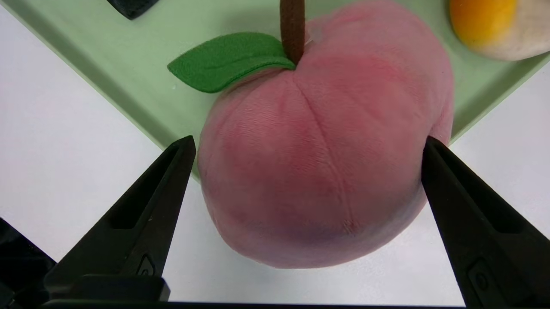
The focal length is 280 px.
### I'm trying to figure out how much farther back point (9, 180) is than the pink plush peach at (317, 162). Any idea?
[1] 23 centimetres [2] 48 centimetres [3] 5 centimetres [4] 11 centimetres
4

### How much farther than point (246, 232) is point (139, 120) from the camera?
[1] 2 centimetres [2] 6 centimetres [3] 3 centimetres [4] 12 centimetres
2

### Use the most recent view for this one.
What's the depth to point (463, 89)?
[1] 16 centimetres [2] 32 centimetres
1

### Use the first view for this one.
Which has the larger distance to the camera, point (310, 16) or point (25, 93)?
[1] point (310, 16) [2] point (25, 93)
2

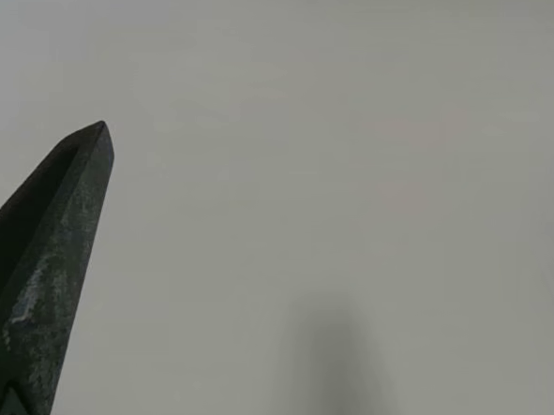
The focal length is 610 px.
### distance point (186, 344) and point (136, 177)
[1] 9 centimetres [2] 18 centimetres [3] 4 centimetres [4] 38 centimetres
1

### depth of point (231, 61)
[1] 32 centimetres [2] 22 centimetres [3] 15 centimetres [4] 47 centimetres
1

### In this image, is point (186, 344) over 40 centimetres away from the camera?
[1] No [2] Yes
1

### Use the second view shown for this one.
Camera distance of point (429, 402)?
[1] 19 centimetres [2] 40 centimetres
1

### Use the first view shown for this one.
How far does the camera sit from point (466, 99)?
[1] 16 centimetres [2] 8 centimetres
1

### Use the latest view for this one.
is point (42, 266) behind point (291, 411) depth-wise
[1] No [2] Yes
1

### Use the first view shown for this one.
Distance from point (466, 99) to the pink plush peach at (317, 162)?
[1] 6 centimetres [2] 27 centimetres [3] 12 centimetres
3

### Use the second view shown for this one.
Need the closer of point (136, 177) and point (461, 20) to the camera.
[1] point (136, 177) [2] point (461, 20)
1

